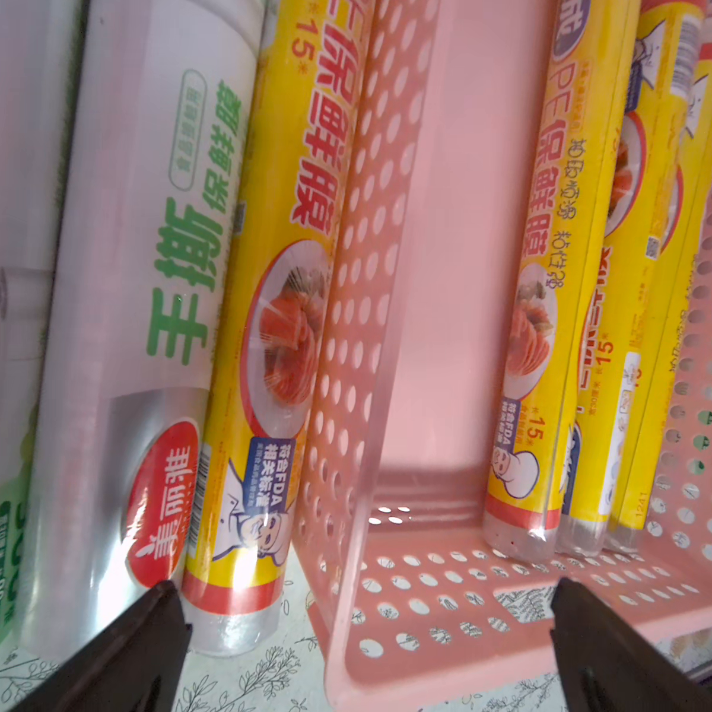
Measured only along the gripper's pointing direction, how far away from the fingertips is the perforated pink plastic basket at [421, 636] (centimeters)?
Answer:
2.3cm.
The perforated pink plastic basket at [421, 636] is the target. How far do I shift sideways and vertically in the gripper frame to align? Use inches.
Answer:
0.6in right, 2.2in down.
